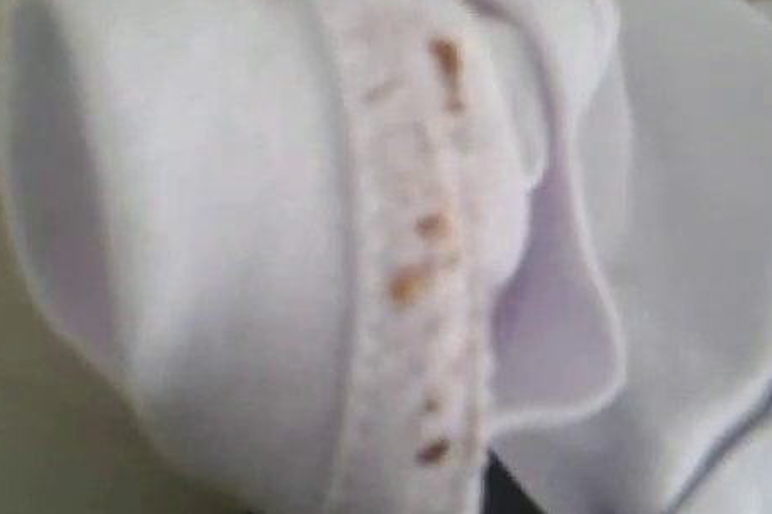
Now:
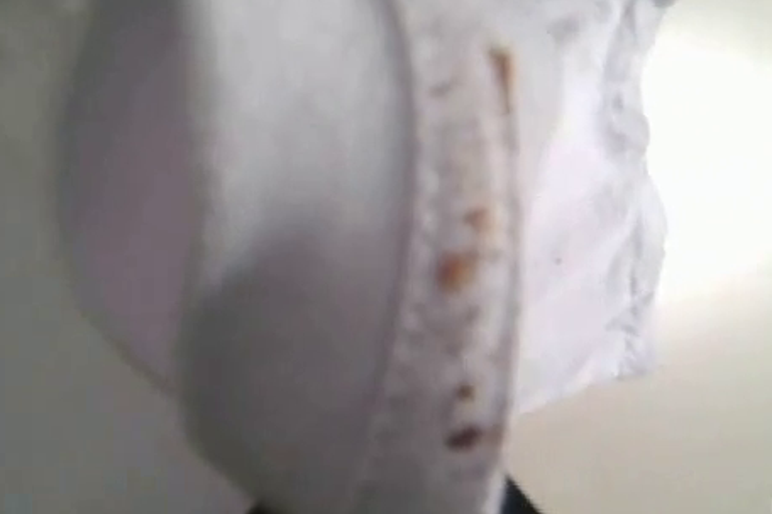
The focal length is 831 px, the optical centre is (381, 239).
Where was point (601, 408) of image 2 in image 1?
out of view
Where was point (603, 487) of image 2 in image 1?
out of view
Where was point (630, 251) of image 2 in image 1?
out of view
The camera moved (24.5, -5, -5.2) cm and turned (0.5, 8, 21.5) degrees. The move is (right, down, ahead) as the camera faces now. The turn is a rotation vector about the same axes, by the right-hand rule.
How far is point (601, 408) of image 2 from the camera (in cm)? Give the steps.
In image 1: out of view, so can't triangulate
Depth ≈ 45.8 cm
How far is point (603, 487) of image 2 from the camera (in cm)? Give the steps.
In image 1: out of view, so can't triangulate
Depth ≈ 45.9 cm
